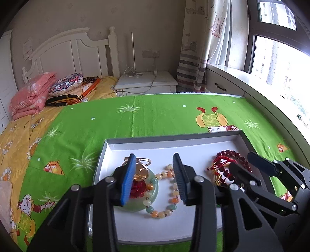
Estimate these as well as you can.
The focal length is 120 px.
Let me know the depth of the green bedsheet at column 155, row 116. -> 31.5 centimeters.
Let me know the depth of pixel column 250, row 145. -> 19.2 centimeters.
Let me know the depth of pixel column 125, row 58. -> 107.7 centimeters.
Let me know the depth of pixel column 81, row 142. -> 24.2 centimeters.
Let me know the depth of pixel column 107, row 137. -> 25.9 centimeters.
